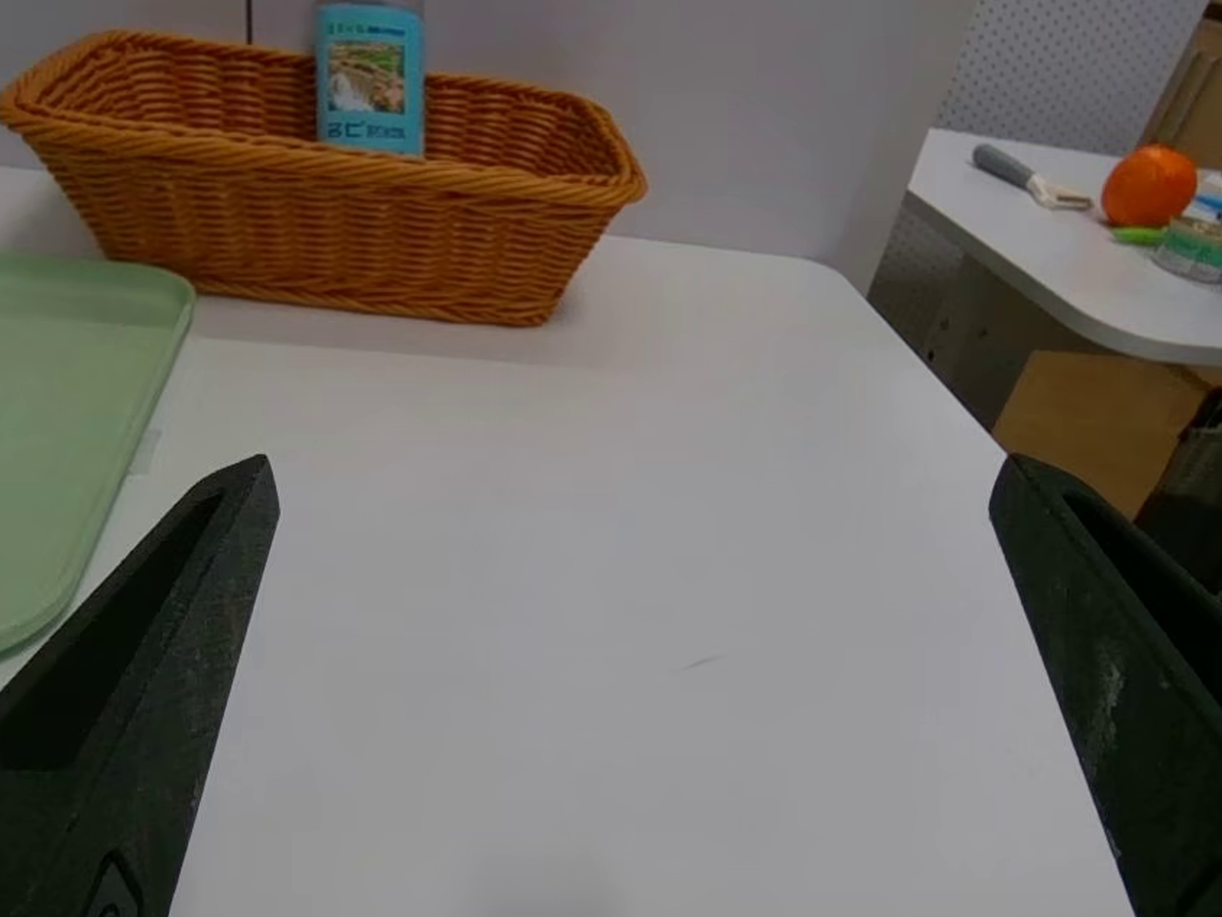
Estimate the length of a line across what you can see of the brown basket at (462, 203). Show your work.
Actual span ≈ 25.6 cm
Opposite edges: (27, 141), (608, 222)
Span in the image = √((608 − 27)² + (222 − 141)²) = 587 px
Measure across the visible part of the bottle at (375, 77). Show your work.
Actual span ≈ 5.6 cm
Opposite edges: (317, 77), (424, 77)
Span in the image = 424 − 317 = 107 px
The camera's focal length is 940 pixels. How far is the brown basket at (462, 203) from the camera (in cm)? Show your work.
Depth = focal length × actual span ÷ span in the image = 940 × 25.6 ÷ 587 = 41.0 cm
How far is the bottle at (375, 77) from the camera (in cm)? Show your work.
Depth = focal length × actual span ÷ span in the image = 940 × 5.6 ÷ 107 = 49.2 cm
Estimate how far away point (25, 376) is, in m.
0.379
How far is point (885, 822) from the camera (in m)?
0.267
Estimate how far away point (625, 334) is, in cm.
50.9
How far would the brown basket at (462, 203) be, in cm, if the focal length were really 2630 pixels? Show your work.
Depth = focal length × actual span ÷ span in the image = 2630 × 25.6 ÷ 587 = 114.7 cm
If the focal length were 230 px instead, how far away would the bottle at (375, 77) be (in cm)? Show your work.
Depth = focal length × actual span ÷ span in the image = 230 × 5.6 ÷ 107 = 12.0 cm
